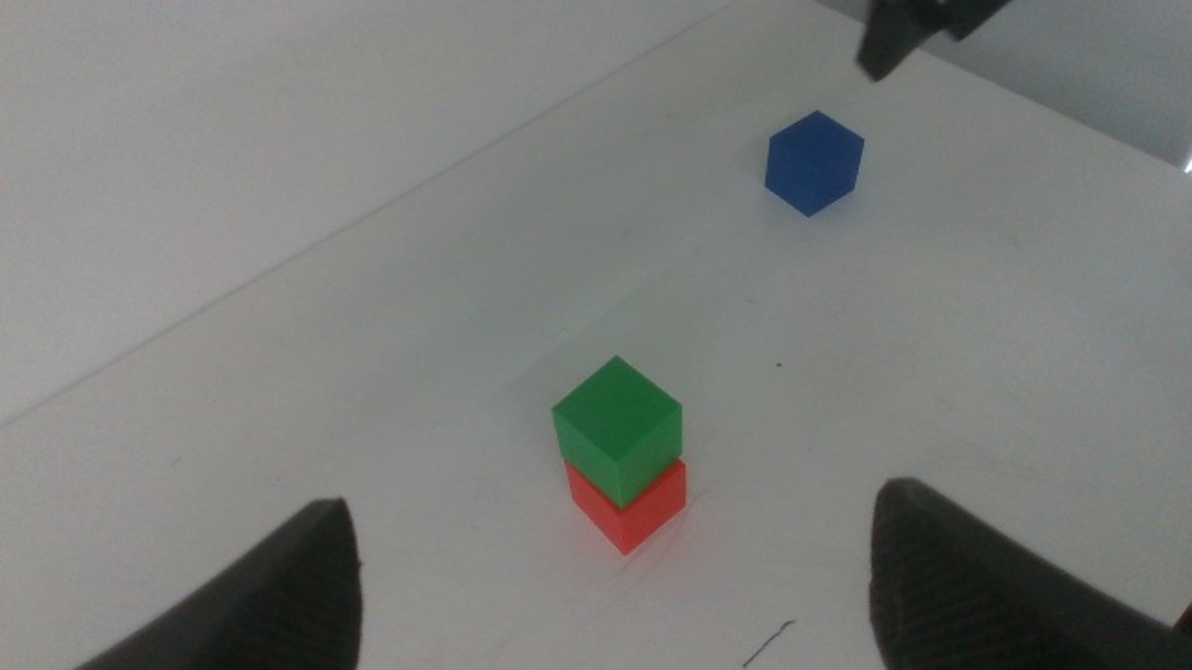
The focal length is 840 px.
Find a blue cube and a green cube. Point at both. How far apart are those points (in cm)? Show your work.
Blue cube: pixel (812, 164), depth ≈ 65.6 cm
Green cube: pixel (619, 417), depth ≈ 45.2 cm
Offset across the image ≈ 23.6 cm
Depth offset = 65.6 - 45.2 = 20.4 cm
Distance = √(offset across the image² + depth offset²) = √(23.6² + 20.4²) = 31.2 cm
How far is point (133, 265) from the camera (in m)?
0.61
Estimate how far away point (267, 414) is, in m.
0.61
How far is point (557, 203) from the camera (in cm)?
74.2
